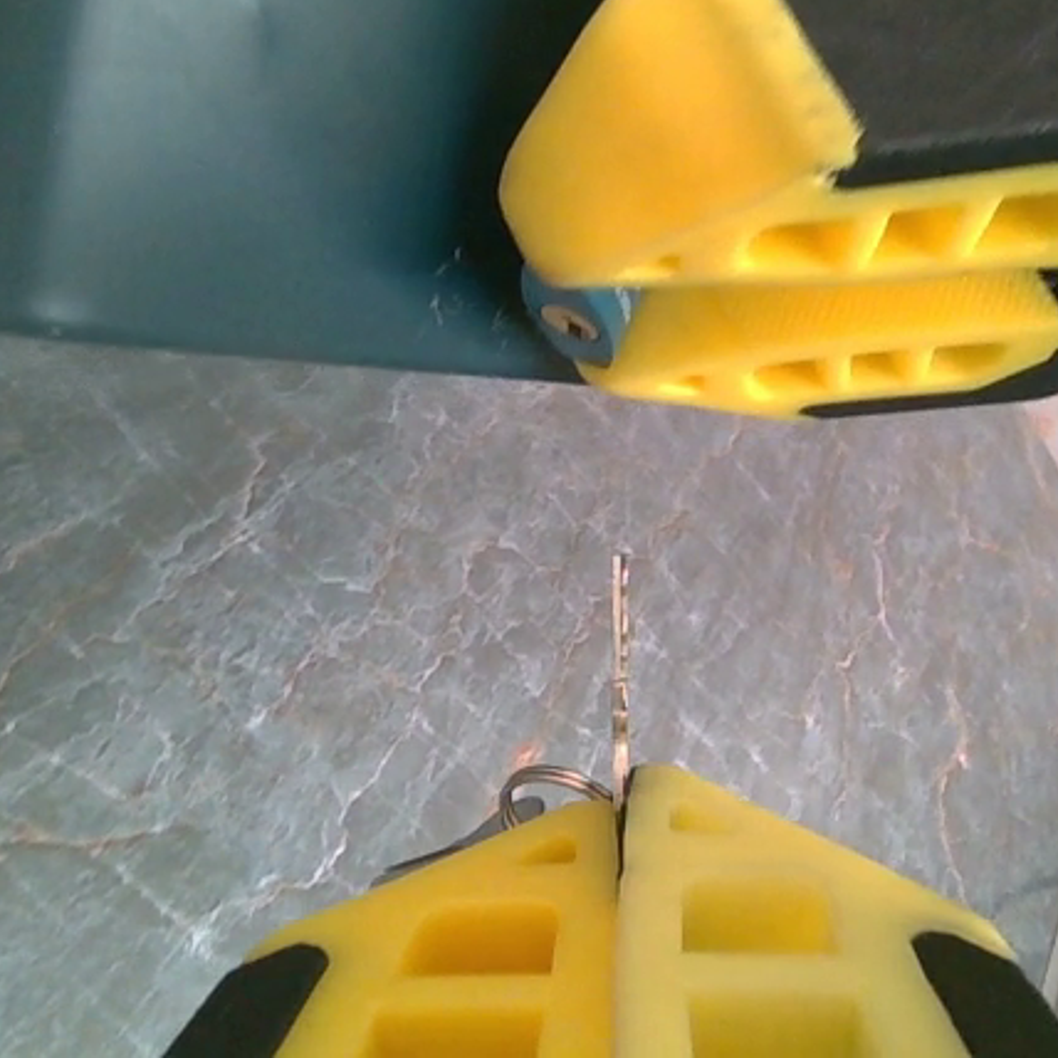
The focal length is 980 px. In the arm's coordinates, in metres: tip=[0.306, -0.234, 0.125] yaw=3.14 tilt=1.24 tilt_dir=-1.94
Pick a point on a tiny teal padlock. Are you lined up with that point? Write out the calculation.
Tiny teal padlock: at (572, 322)
Where the gripper would land if lowered straight down: (135, 970)
Error right in the picture ≈ -0.010 m, after correcting for the viewing angle (in raw pixels, the point is right of the landing spot)
Error up in the picture ≈ 0.059 m
Picture right, in the arm's axes = (cos(yaw), sin(yaw)) = (cos(3.14), sin(3.14)) = (-1.000, 0.002)
Picture up, in the arm's axes = (-sin(yaw), cos(yaw)) = (-0.002, -1.000)
Move = error right · picture right + error up · picture up = -0.010 · (-1.000, 0.002) + 0.059 · (-0.002, -1.000) = (0.010, -0.059) m
Goal = tip + move = (0.306, -0.234) + (0.010, -0.059) = (0.316, -0.293) m
Length of the move = √(0.010² + (-0.059)²) = 0.060 m
Lined up (within 0.02 m)? 0.060 ≥ 0.02, so no
